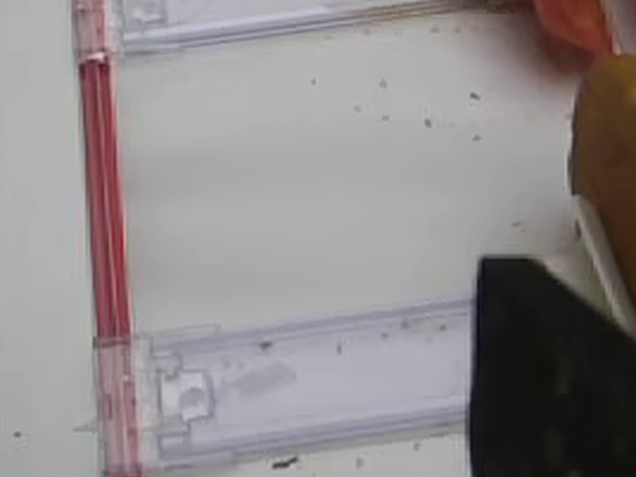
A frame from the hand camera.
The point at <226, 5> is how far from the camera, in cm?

roughly 36.8cm

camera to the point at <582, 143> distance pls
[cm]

roughly 29.6cm

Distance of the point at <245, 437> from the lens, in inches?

roughly 12.3in

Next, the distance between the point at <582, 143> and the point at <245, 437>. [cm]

roughly 11.5cm

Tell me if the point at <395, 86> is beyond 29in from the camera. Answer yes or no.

no

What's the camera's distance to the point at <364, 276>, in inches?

roughly 13.2in

